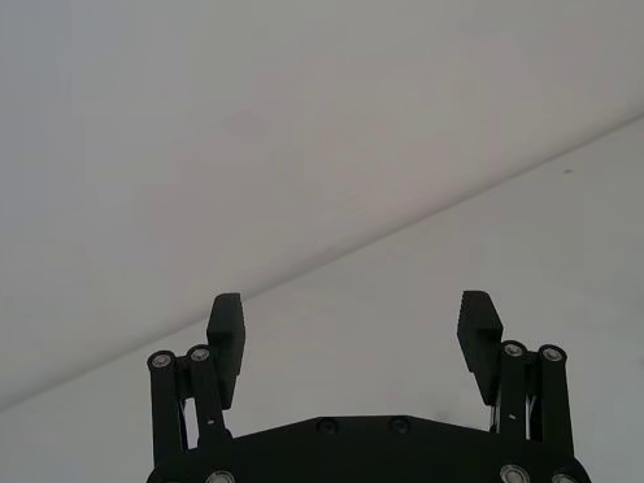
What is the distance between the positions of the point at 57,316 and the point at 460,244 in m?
0.336

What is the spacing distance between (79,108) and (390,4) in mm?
249

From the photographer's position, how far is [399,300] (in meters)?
0.406

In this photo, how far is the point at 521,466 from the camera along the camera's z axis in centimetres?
10.0

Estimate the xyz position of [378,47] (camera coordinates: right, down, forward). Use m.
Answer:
(0.046, -0.159, 0.419)

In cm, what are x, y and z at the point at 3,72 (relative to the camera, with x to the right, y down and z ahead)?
(-18.7, -10.0, 30.3)

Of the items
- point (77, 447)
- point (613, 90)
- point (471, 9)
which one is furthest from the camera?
point (613, 90)

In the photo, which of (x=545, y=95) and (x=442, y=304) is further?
(x=545, y=95)

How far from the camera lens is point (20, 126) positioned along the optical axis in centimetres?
31.9

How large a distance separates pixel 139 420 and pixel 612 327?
0.326 metres

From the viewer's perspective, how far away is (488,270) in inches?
16.36

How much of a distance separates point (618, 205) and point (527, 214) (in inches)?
3.22

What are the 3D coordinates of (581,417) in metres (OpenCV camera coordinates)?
(0.143, 0.097, 0.276)

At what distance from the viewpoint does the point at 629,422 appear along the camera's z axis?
269 mm

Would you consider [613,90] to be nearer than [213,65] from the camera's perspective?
No

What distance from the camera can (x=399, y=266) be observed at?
0.449 meters

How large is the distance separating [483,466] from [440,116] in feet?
1.385

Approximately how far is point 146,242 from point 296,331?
0.437 ft

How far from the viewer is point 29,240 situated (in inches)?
13.90

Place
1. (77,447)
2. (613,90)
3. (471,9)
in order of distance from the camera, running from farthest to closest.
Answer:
1. (613,90)
2. (471,9)
3. (77,447)

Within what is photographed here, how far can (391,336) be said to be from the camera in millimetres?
369

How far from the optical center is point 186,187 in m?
0.382

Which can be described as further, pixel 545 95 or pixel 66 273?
pixel 545 95
